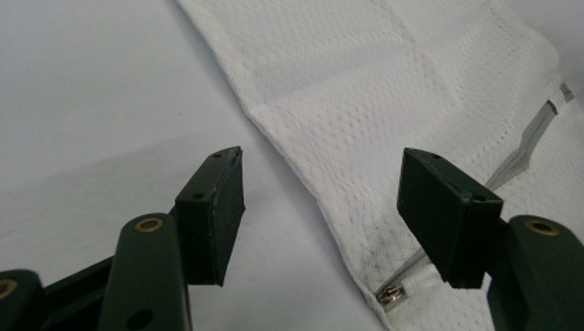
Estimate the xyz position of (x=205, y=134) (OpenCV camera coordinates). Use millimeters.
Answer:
(-41, -15, 144)

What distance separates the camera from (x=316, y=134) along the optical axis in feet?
0.530

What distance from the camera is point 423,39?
8.75 inches

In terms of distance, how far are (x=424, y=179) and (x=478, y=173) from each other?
0.127 m

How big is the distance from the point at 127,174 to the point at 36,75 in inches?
2.31

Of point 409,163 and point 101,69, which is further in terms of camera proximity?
point 101,69

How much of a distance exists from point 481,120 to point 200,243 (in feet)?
0.689

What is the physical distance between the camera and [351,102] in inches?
7.00

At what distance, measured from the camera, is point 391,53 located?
20.4 cm

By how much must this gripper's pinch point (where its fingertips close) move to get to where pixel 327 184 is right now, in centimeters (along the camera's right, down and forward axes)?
(0.8, 0.3, 4.0)

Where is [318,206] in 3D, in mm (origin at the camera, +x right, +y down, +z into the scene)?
(14, 21, 152)

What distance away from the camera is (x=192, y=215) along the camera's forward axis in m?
0.073

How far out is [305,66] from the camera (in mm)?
174

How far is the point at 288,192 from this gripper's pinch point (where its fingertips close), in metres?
0.039

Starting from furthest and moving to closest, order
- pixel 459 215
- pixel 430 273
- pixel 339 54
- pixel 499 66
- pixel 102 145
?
1. pixel 499 66
2. pixel 339 54
3. pixel 430 273
4. pixel 102 145
5. pixel 459 215

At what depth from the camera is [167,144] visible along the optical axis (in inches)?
5.37

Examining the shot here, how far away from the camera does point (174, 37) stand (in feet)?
0.511

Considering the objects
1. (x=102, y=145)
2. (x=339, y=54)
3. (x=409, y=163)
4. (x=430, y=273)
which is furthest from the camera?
(x=339, y=54)

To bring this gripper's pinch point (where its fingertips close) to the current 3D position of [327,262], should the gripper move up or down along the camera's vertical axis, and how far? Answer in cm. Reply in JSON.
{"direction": "down", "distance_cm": 4.0}

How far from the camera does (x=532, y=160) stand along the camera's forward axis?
0.225 m

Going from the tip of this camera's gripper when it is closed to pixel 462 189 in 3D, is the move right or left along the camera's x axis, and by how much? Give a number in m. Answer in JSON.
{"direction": "right", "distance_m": 0.033}

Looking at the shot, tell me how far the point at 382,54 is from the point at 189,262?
0.181 meters

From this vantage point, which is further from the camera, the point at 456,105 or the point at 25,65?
the point at 456,105

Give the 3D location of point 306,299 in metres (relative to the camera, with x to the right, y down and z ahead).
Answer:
(0.007, 0.061, 0.134)

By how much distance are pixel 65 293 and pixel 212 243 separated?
3.1 centimetres

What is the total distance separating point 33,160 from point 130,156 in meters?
0.034

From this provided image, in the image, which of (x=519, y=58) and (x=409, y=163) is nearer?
(x=409, y=163)
